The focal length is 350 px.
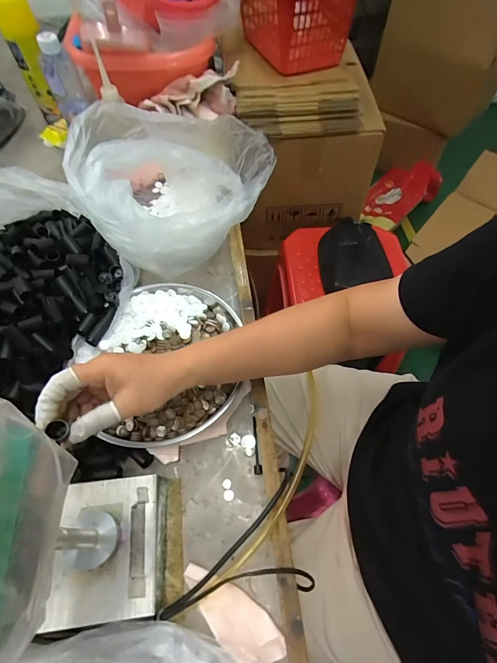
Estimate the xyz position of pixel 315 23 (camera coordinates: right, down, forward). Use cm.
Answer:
(12.4, -55.9, 66.3)

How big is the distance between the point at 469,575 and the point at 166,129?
61.7 centimetres

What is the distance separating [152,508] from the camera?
1.131 feet

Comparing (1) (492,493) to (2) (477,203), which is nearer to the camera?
(1) (492,493)

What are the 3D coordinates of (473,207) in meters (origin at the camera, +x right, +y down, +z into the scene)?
(0.785, -0.424, 1.202)

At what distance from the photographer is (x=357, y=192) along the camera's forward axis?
0.871m

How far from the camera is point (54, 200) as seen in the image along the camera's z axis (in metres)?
0.539

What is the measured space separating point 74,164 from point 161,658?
55.3 cm

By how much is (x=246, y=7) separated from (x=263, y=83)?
17.2 cm

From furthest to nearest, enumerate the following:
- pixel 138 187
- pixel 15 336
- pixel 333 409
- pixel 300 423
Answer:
pixel 138 187 → pixel 300 423 → pixel 333 409 → pixel 15 336

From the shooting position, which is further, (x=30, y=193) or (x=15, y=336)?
(x=30, y=193)

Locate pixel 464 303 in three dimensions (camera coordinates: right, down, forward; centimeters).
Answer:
(16.5, -2.0, 25.9)

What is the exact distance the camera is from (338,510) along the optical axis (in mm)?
461

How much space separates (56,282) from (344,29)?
0.705m

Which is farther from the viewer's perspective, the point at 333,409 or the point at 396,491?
the point at 333,409

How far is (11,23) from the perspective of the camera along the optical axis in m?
0.644

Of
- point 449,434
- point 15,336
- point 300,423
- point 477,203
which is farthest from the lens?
point 477,203

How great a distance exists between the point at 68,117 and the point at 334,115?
1.679ft

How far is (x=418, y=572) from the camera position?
288mm

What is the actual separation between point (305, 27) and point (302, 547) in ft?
2.885

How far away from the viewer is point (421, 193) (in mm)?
1444

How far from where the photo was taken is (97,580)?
0.312 meters

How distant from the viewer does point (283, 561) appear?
1.101 ft
